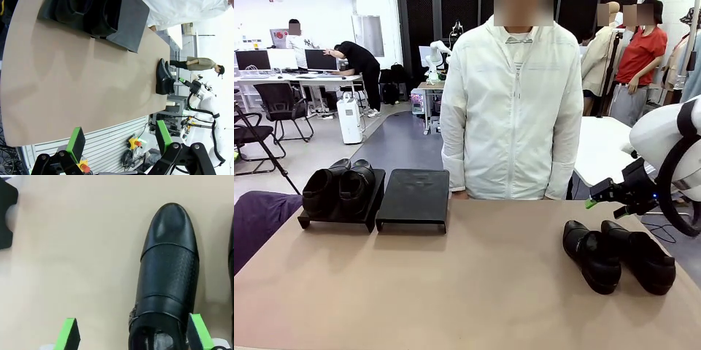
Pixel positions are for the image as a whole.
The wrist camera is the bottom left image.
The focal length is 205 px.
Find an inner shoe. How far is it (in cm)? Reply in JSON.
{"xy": [166, 286], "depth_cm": 23.4}
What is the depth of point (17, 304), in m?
0.446
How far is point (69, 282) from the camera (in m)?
0.381
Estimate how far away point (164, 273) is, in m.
0.245
